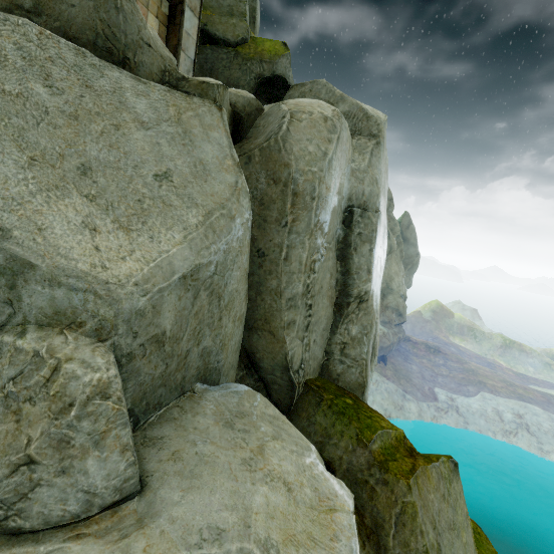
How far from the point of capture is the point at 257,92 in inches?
489

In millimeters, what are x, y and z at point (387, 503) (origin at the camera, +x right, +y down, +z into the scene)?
(2037, 4189, 6008)

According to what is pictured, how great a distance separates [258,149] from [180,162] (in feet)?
8.45

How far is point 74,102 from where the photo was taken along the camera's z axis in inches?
144

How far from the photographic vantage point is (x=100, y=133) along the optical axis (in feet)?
12.5

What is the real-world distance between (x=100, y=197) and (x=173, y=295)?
1.36m

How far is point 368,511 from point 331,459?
3.43 ft

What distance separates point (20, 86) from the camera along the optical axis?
128 inches

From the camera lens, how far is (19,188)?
2894 mm

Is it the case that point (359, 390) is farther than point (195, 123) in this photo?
Yes

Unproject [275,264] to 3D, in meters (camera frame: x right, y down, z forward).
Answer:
(-0.05, -0.26, 6.67)

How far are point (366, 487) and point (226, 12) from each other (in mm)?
15555

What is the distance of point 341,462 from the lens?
6.46 metres

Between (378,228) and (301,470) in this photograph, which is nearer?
(301,470)

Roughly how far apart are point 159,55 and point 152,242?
3733 mm

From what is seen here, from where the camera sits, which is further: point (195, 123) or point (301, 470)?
point (195, 123)

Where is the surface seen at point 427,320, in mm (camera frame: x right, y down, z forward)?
(32550, 9524, 71623)

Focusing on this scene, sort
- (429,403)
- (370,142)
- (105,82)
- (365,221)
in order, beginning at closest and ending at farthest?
(105,82)
(365,221)
(370,142)
(429,403)

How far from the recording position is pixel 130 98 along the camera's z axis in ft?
13.7

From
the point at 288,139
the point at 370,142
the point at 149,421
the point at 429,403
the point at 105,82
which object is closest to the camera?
the point at 149,421

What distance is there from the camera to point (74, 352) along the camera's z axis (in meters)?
2.66

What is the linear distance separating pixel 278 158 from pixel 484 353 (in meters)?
75.3

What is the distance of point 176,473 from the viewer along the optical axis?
3.03 meters
